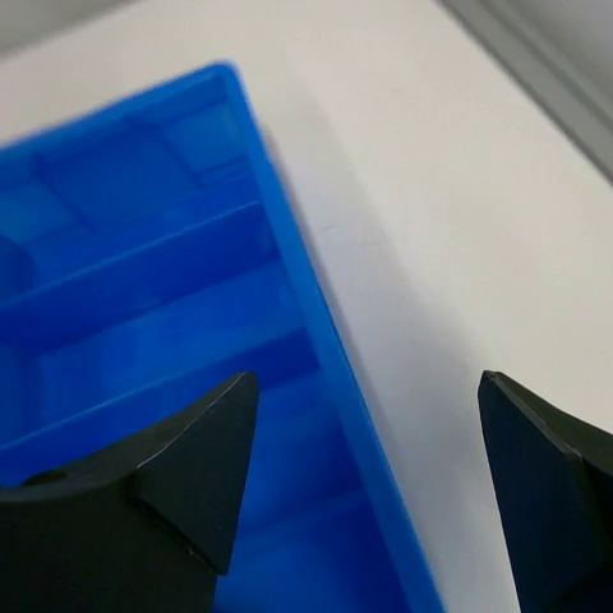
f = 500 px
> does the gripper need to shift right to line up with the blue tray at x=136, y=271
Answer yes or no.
no
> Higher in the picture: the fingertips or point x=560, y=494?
the fingertips
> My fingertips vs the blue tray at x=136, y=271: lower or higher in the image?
lower
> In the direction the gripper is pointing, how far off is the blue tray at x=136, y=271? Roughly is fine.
12 centimeters
